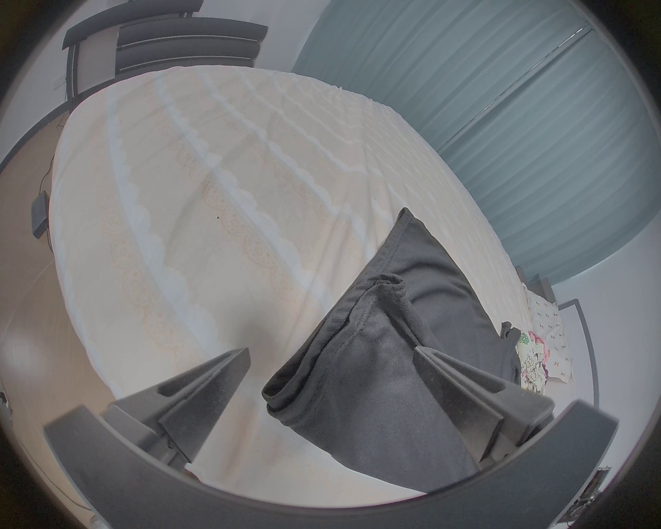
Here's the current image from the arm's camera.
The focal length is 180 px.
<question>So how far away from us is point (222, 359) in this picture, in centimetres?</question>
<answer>7.0 centimetres or so.</answer>
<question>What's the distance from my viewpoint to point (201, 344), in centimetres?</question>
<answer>Approximately 8.2 centimetres.</answer>
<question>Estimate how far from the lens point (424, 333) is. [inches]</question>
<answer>I'd estimate 5.9 inches.</answer>
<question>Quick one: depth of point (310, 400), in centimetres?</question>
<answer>Point (310, 400) sits about 9.1 centimetres away.</answer>
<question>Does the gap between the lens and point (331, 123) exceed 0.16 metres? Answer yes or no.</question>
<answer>Yes</answer>
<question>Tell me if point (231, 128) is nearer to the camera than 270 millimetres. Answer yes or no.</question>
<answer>Yes</answer>
